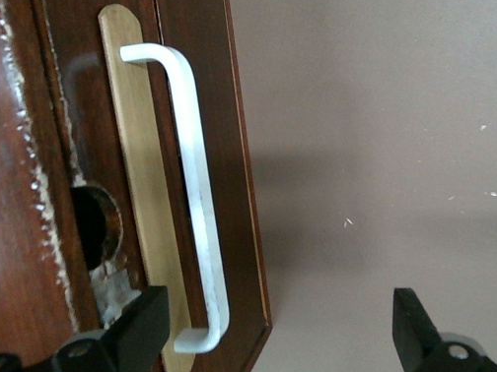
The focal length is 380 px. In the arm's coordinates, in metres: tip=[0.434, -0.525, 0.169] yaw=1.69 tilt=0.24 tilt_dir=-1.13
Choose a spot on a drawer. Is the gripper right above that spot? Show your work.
Drawer: pixel (198, 170)
Going straight down, the gripper lands at: (340, 201)
Error right in the image ≈ -0.050 m
Error up in the image ≈ 0.054 m
Image right, in the arm's axes = (cos(yaw), sin(yaw)) = (cos(1.69), sin(1.69)) = (-0.119, 0.993)
Image up, in the arm's axes = (-sin(yaw), cos(yaw)) = (-0.993, -0.119)
Move = error right · image right + error up · image up = -0.050 · (-0.119, 0.993) + 0.054 · (-0.993, -0.119) = (-0.048, -0.056) m
Target = tip + move = (0.434, -0.525) + (-0.048, -0.056) = (0.386, -0.581) m
Distance to move = √((-0.048)² + (-0.056)²) = 0.074 m
Lined up (within 0.02 m)? 0.074 ≥ 0.02, so no
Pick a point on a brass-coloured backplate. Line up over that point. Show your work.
Brass-coloured backplate: pixel (135, 180)
Going straight down, the gripper lands at: (340, 201)
Error right in the image ≈ -0.079 m
Error up in the image ≈ 0.051 m
Image right, in the arm's axes = (cos(yaw), sin(yaw)) = (cos(1.69), sin(1.69)) = (-0.119, 0.993)
Image up, in the arm's axes = (-sin(yaw), cos(yaw)) = (-0.993, -0.119)
Move = error right · image right + error up · image up = -0.079 · (-0.119, 0.993) + 0.051 · (-0.993, -0.119) = (-0.041, -0.085) m
Target = tip + move = (0.434, -0.525) + (-0.041, -0.085) = (0.393, -0.610) m
Distance to move = √((-0.041)² + (-0.085)²) = 0.094 m
Lined up to begin with (within 0.02 m)? 0.094 ≥ 0.02, so no
